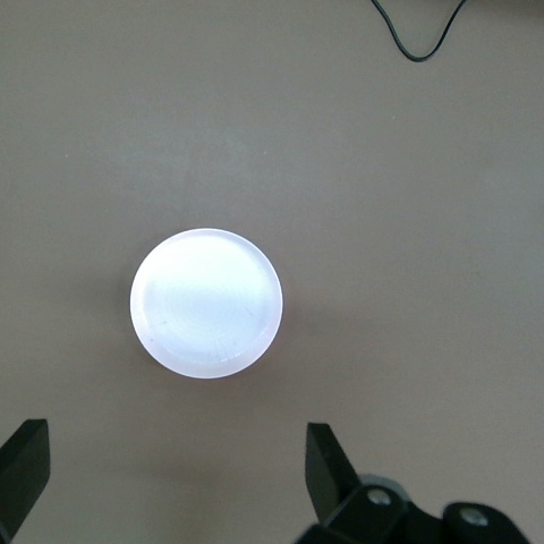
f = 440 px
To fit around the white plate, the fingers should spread 18.5 cm.
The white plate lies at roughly 54.6 cm from the camera.
